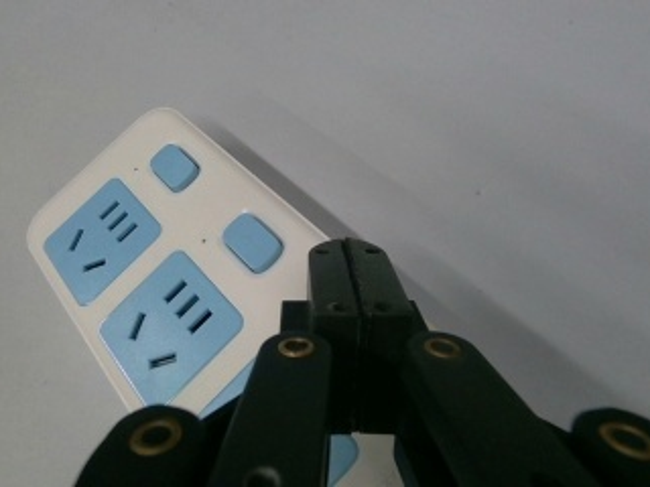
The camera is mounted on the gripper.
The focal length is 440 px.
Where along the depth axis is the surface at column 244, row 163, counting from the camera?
Approximately 172 millimetres
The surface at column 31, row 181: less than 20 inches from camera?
Yes
